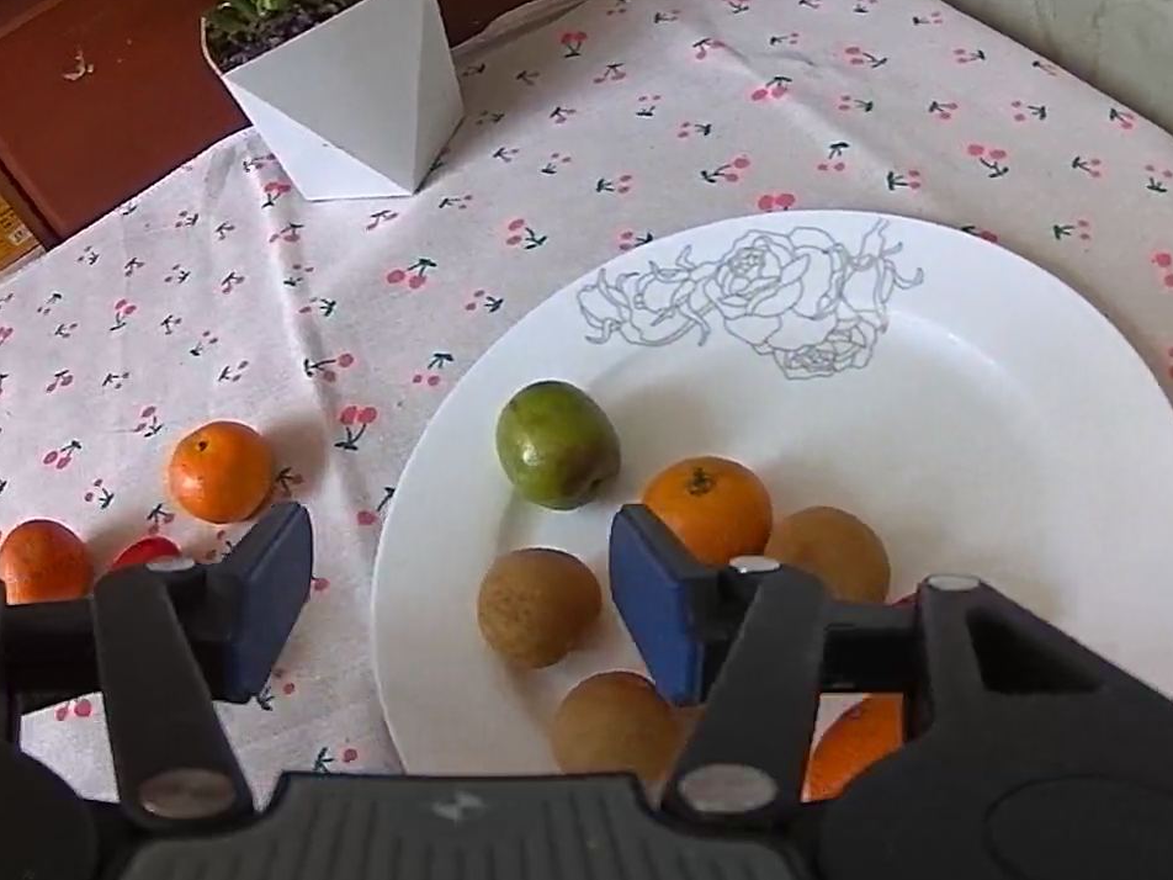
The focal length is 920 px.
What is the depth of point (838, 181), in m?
0.29
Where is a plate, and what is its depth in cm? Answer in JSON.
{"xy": [896, 371], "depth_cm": 22.7}
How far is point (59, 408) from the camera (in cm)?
35.4
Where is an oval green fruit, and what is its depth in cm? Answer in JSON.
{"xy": [553, 438], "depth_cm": 22.2}
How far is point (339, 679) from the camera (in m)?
0.23
